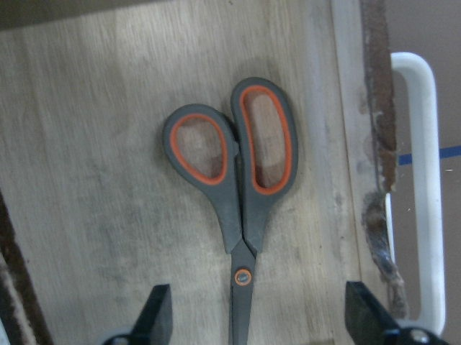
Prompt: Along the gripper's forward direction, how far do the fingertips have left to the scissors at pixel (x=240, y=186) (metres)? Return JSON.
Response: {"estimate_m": 0.063}

